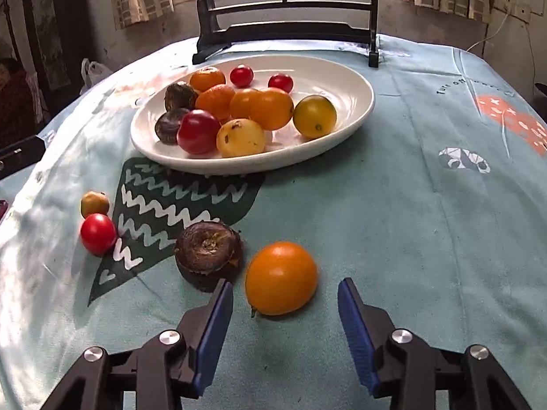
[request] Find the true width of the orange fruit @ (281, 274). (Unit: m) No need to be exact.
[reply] Approximately 0.04 m
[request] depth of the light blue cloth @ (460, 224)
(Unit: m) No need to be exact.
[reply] Approximately 0.16 m
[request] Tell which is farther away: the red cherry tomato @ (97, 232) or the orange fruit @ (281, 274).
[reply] The red cherry tomato
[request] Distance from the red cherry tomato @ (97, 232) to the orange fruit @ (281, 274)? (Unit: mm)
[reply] Approximately 141 mm
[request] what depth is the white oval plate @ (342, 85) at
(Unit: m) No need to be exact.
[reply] Approximately 0.29 m
